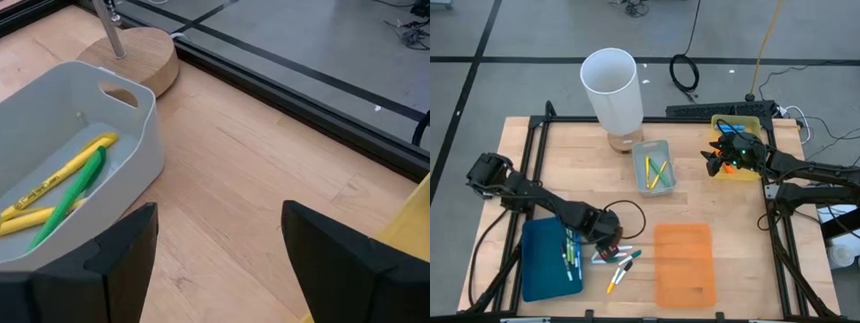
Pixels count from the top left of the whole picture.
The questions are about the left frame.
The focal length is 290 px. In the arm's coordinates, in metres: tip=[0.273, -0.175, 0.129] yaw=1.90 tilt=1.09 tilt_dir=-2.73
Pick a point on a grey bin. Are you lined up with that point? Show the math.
Grey bin: at (9, 162)
Spot straight below the gripper: (232, 309)
Offset right in the image ≈ -0.211 m
Offset up in the image ≈ 0.135 m
Image right, in the arm's axes = (cos(yaw), sin(yaw)) = (cos(1.90), sin(1.90)) = (-0.323, 0.946)
Image up, in the arm's axes = (-sin(yaw), cos(yaw)) = (-0.946, -0.323)
Move = offset right × image right + offset up × image up = -0.211 × (-0.323, 0.946) + 0.135 × (-0.946, -0.323) = (-0.060, -0.243) m
Target = tip + move = (0.273, -0.175) + (-0.060, -0.243) = (0.213, -0.418) m
Length of the move = √((-0.060)² + (-0.243)²) = 0.250 m
Lined up (within 0.02 m)? 0.250 ≥ 0.02, so no
